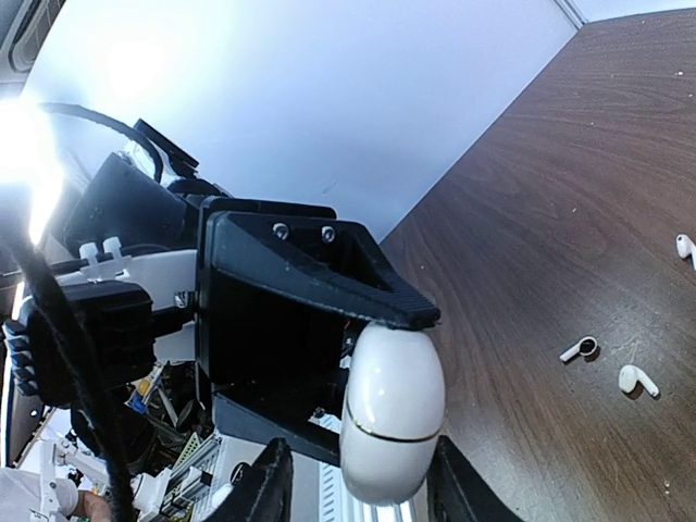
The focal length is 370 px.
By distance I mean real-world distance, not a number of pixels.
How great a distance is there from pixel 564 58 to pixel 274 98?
56.8cm

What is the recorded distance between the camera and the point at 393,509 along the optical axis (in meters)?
0.281

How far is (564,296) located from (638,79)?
32.8cm

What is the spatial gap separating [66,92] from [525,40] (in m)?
1.015

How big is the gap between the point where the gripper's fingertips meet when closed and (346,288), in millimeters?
48

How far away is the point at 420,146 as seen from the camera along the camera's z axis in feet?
2.332

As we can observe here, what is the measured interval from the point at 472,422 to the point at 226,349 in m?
0.239

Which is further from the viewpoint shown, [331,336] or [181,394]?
[181,394]

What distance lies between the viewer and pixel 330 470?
0.390m

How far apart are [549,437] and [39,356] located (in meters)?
0.292

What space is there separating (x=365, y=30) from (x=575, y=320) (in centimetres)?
62.1

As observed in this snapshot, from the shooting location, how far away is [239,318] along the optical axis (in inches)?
5.56

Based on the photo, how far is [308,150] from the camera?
2.311ft

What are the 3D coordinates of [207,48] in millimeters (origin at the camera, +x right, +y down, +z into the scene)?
(-287, -413, 605)

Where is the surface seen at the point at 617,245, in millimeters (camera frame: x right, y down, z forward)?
(231, -12, 266)

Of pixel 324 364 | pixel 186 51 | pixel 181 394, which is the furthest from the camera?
pixel 181 394

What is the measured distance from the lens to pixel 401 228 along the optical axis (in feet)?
2.252

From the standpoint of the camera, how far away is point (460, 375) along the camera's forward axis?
0.338m

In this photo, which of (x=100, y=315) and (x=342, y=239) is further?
(x=342, y=239)

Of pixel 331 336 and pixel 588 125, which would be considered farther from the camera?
pixel 588 125

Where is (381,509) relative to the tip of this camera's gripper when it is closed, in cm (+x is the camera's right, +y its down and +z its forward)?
(2.5, 18.1, 19.9)

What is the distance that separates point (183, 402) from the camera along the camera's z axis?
3087 millimetres

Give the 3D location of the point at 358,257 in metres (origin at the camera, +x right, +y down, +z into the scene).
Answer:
(0.002, -0.001, 0.143)

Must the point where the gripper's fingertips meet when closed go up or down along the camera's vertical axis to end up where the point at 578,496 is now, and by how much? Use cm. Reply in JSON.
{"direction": "down", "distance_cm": 9.8}

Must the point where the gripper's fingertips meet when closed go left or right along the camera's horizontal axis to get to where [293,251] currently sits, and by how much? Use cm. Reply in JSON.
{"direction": "left", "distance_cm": 2.1}

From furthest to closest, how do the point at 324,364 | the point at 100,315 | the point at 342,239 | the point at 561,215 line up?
the point at 561,215
the point at 324,364
the point at 342,239
the point at 100,315

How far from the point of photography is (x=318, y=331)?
0.551 ft
